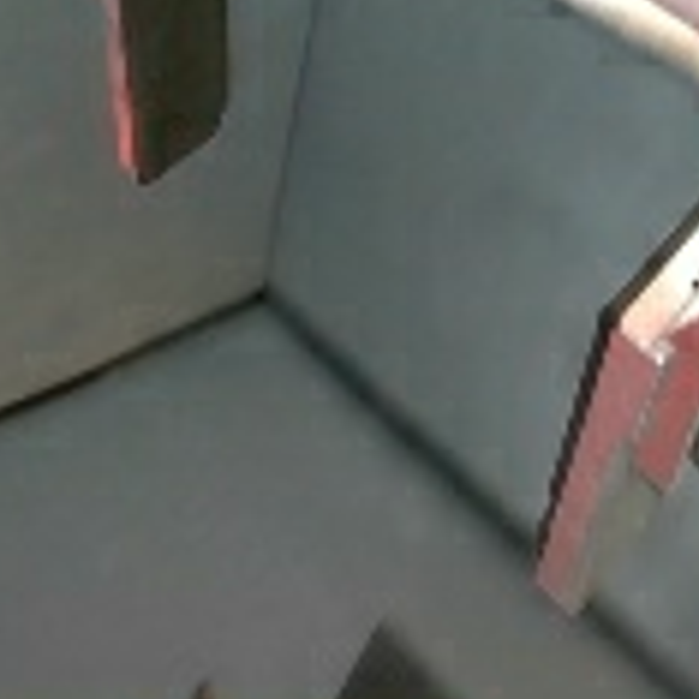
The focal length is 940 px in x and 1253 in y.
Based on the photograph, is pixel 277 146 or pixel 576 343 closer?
pixel 576 343

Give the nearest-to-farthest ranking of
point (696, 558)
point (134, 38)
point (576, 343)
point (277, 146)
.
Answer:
1. point (134, 38)
2. point (696, 558)
3. point (576, 343)
4. point (277, 146)

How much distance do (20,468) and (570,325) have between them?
0.28 meters

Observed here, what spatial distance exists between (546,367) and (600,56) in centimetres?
13.9

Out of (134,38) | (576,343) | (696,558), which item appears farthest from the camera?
(576,343)

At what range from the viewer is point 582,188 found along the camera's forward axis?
521 mm

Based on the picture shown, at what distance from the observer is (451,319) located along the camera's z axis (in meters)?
0.53

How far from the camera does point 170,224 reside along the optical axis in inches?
21.16

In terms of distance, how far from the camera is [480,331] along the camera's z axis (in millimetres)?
518

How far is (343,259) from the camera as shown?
562 millimetres

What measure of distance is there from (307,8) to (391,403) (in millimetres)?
216

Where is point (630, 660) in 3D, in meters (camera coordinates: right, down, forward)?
(0.134, 0.112, 0.444)

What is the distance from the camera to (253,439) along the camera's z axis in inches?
19.53

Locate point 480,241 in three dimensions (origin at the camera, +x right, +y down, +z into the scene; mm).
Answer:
(72, -43, 534)

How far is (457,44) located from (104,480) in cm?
28.6

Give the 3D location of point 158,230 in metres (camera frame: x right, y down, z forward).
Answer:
(-0.108, -0.050, 0.532)

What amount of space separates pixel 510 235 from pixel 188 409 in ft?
0.62

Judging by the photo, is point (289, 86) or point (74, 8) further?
point (289, 86)

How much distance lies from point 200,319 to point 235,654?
0.20 metres

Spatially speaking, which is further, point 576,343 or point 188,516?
point 576,343

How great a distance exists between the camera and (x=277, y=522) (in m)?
0.46

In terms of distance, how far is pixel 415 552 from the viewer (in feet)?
1.52

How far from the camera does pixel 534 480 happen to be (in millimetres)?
481
